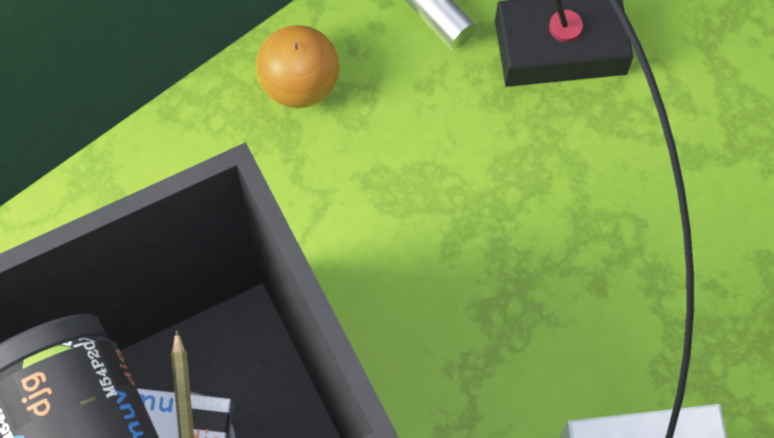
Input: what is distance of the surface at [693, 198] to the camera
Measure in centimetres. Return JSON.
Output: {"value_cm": 110.6}
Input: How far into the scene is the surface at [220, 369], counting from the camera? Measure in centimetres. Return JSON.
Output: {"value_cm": 105.3}
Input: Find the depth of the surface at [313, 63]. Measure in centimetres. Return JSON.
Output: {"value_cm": 108.4}
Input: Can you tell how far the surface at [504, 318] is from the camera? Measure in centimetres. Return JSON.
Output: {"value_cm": 107.2}
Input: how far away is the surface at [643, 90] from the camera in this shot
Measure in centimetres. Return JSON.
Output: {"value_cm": 113.8}
